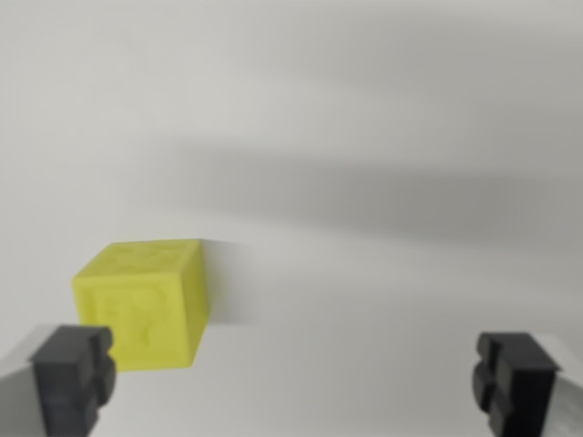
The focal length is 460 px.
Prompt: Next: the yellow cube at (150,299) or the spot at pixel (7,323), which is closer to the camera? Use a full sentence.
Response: Comparing how far the yellow cube at (150,299) and the spot at pixel (7,323) are from the camera, the nearer is the yellow cube at (150,299).

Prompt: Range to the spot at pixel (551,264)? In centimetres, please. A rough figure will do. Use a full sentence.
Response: The distance between the lens and the spot at pixel (551,264) is 27 cm.

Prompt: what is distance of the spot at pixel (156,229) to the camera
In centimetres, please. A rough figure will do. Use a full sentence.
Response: The image puts the spot at pixel (156,229) at a depth of 27 cm.

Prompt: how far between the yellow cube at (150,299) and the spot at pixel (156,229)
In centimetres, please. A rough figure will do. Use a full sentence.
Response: The spot at pixel (156,229) lies at a distance from the yellow cube at (150,299) of about 6 cm.

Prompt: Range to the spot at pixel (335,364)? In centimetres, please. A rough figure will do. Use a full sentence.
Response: The distance between the camera and the spot at pixel (335,364) comes out to 29 cm.

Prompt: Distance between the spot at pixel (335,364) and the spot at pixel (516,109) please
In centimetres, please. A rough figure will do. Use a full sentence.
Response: The distance separating the spot at pixel (335,364) and the spot at pixel (516,109) is roughly 18 cm.

